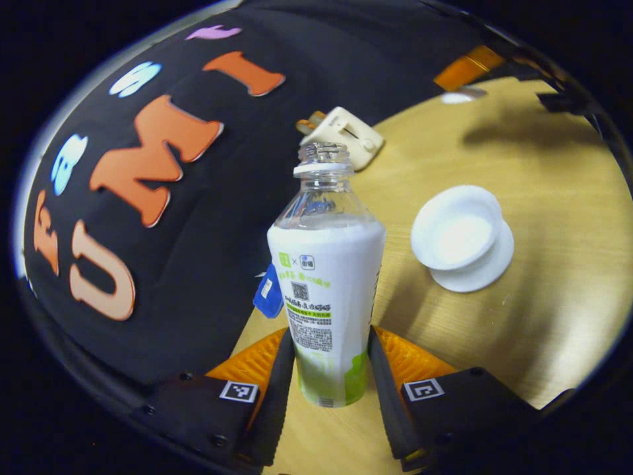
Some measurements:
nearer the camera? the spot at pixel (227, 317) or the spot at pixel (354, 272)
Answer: the spot at pixel (354, 272)
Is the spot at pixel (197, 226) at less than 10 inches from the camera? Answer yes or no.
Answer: no
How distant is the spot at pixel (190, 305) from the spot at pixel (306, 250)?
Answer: 23.8 inches
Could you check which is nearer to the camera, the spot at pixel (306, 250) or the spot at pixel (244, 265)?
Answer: the spot at pixel (306, 250)
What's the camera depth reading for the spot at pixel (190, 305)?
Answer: 20.1 inches
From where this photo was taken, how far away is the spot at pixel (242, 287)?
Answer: 22.8 inches
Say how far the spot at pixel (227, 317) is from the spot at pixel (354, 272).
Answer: 24.2 inches
